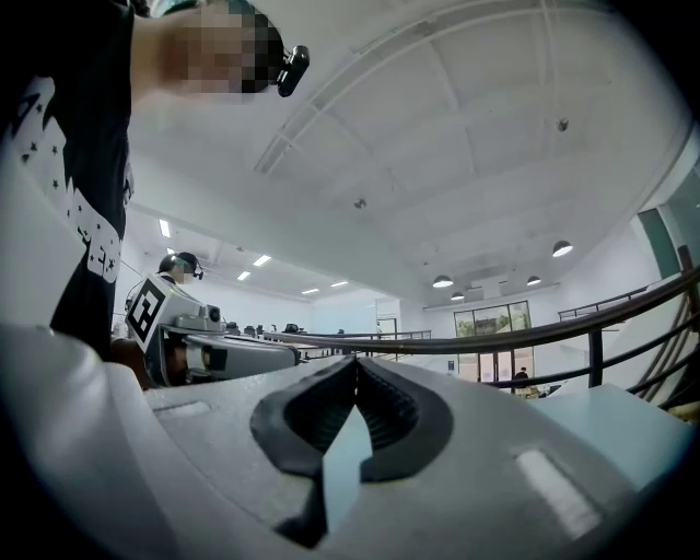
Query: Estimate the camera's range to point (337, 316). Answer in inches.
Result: About 272.3in.
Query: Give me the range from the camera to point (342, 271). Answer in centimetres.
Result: About 369.5cm.
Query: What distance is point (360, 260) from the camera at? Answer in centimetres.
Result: About 413.9cm.
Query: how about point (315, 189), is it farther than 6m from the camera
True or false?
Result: False.
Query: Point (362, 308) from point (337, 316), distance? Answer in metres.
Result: About 1.159m.
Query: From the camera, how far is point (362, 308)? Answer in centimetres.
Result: About 666.9cm.
